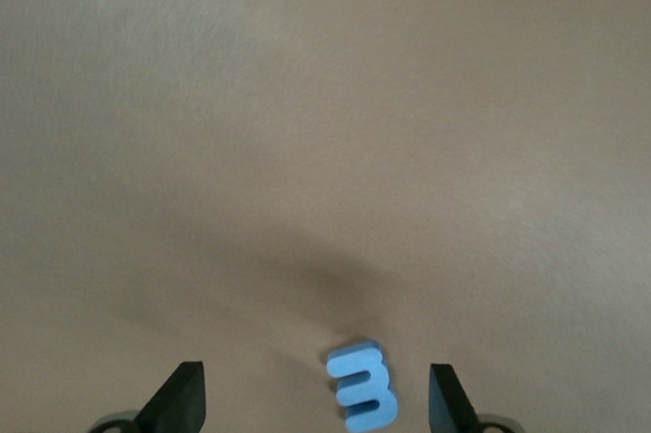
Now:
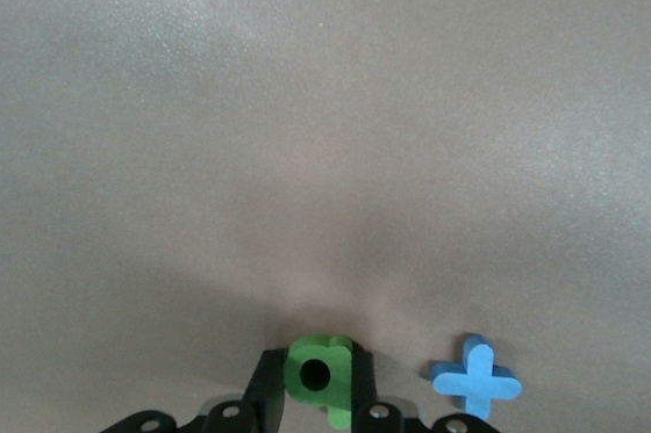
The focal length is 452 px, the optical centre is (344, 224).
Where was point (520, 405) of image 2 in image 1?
out of view
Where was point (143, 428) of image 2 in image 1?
on the gripper
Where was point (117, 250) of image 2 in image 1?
[23, 374]
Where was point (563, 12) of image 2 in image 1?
[365, 252]
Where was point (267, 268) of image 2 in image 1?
[138, 401]
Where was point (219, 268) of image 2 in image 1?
[100, 396]
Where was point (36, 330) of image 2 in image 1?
out of view
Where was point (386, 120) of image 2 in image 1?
[234, 308]
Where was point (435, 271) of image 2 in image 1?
[263, 417]
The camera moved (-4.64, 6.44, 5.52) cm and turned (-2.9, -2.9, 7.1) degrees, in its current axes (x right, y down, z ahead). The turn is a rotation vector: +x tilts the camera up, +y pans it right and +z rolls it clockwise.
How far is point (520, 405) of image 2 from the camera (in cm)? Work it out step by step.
Same point in image 1: out of view, so can't triangulate
Depth by eye ≈ 16.2 cm
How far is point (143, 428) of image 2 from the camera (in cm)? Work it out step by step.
Same point in image 1: it moves with the camera, so can't triangulate
Depth by eye ≈ 10.8 cm
